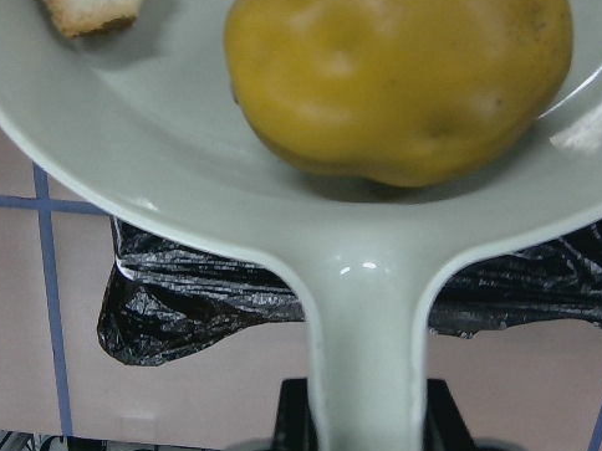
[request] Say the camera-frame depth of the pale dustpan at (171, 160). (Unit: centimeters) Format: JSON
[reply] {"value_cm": 17.1}
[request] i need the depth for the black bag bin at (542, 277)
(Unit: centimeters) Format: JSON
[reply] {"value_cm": 36.9}
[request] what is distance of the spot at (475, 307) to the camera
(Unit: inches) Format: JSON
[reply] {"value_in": 14.9}
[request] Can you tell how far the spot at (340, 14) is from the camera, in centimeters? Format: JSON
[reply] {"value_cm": 13.4}
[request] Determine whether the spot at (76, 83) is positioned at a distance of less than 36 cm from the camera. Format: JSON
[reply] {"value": true}
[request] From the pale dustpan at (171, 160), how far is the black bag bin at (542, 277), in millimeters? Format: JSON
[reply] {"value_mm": 282}
